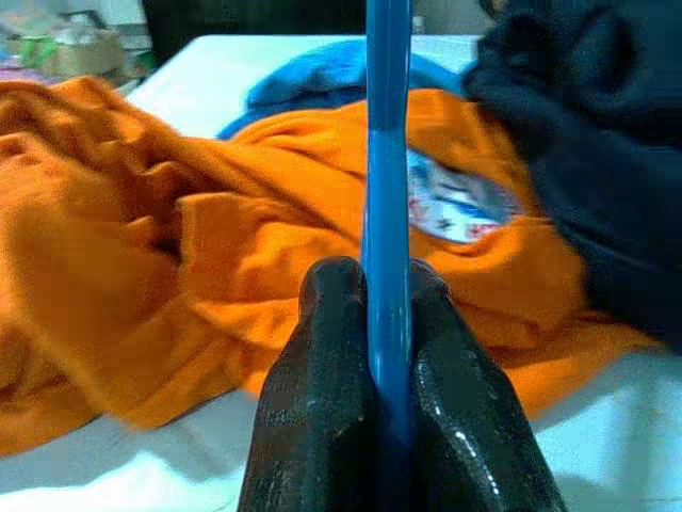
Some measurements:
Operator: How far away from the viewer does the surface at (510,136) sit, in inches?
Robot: ~7.6 inches
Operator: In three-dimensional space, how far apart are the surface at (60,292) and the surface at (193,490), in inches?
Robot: ~2.9 inches
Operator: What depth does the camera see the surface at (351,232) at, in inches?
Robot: ~6.2 inches
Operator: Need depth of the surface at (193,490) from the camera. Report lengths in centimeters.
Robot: ~13.5 centimeters
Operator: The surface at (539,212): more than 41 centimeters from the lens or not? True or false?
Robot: false
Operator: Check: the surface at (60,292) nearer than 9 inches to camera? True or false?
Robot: true
